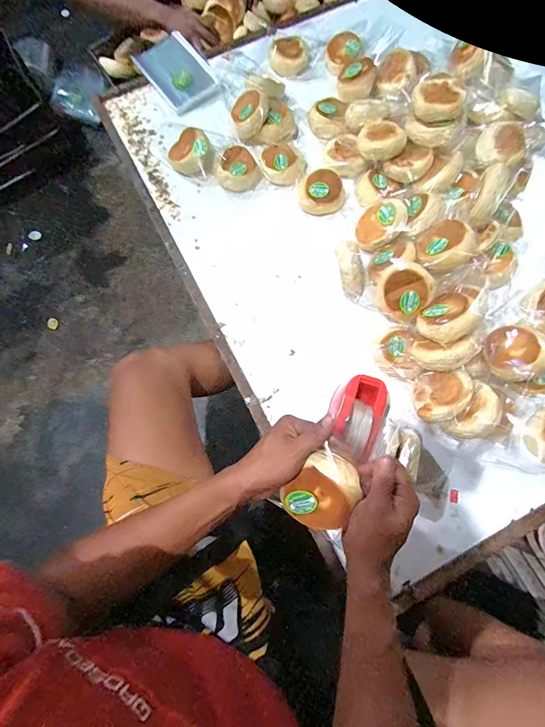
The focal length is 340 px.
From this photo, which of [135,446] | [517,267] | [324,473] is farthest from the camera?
[517,267]

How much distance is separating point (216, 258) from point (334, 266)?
238 millimetres

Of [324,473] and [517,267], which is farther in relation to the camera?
[517,267]

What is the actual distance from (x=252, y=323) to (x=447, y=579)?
518mm

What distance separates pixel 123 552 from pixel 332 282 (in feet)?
1.82

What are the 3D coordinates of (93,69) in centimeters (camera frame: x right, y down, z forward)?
(-58.1, -95.1, 110.6)

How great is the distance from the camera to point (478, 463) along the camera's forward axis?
56.3cm

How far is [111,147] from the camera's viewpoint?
1.11 metres

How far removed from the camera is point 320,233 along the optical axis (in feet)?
2.29

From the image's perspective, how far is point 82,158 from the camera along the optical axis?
3.487ft

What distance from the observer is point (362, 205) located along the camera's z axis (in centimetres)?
68.8

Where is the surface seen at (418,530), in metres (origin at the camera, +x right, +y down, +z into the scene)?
(0.232, 0.266, 0.542)

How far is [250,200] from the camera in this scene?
0.72 metres

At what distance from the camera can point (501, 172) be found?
0.58 metres

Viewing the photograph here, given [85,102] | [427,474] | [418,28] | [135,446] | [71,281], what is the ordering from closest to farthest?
[135,446] → [427,474] → [418,28] → [71,281] → [85,102]

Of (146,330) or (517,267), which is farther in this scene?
(146,330)

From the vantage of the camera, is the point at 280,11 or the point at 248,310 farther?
the point at 280,11

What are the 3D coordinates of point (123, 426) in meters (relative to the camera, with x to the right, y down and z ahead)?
(-0.215, 0.092, 0.495)

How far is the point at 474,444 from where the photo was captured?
565mm

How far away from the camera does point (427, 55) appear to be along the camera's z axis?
30.92 inches

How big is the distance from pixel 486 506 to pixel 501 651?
185mm

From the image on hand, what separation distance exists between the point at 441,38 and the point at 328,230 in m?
0.56

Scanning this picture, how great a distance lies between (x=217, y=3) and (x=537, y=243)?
105.8 cm
